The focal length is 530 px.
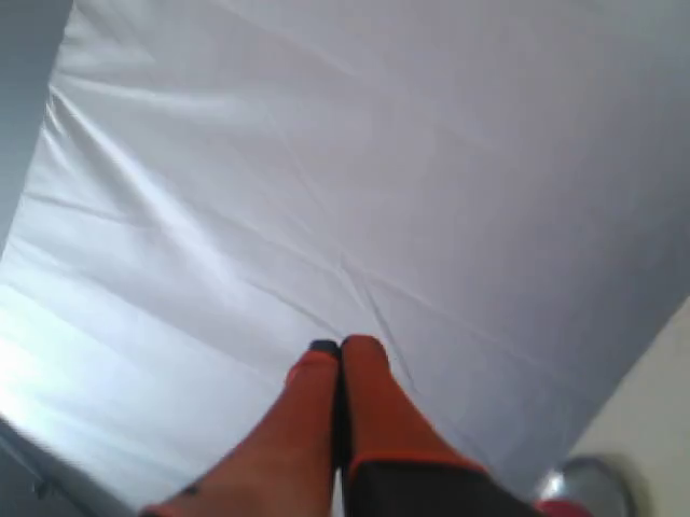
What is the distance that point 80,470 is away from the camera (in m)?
1.133

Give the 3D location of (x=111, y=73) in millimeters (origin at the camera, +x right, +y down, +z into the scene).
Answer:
(-369, -259, 854)

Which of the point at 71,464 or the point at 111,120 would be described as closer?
the point at 111,120

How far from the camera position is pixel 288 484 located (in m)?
0.065

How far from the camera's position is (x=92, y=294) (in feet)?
3.218

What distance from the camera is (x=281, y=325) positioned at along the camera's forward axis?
34.89 inches

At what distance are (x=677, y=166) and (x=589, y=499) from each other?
0.423 meters

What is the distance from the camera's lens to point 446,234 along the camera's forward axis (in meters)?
0.776

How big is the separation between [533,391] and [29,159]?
929mm

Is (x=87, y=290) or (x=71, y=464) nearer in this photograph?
(x=87, y=290)

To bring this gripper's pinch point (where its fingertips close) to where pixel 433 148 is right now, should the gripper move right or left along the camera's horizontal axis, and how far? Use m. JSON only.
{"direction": "right", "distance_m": 0.128}

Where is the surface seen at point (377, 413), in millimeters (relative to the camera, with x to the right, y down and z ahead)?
(5, 28, 85)

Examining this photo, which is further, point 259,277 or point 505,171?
point 259,277

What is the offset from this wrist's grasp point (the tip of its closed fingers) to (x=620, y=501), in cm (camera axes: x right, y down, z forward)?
(28.9, 24.5, 43.8)

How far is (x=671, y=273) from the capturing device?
2.380 feet

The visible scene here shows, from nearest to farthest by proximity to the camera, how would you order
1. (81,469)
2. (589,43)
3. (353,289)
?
(589,43) → (353,289) → (81,469)

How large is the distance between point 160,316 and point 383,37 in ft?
1.988

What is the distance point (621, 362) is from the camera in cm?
77.4

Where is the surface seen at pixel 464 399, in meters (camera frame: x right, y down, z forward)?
(0.191, 0.258, 0.846)

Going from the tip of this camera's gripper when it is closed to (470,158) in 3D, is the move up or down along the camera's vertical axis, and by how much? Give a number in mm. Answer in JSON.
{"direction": "up", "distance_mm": 139}

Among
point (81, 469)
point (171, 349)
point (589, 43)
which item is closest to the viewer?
point (589, 43)

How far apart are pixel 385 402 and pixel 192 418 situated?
0.998 m

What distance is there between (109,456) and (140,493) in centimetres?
9.9

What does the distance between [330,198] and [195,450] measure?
568mm

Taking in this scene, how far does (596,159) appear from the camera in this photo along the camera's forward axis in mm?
704

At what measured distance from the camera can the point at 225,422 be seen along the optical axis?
0.971 meters

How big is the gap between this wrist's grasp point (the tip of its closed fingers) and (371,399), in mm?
32
